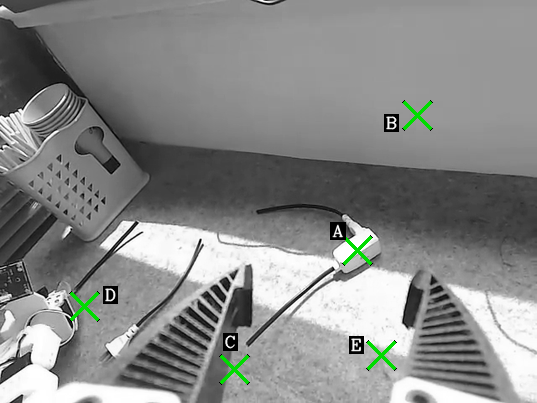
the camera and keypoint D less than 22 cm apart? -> Nope
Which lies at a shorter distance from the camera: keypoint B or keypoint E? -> Pretty sure it's keypoint E.
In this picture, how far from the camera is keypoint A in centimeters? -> Approximately 38.8 cm.
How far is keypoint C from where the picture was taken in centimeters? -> The camera is 38.4 cm from keypoint C.
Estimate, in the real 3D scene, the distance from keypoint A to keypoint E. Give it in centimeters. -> Roughly 10.0 cm.
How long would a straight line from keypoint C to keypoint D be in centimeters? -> Straight line: 23.7 cm.
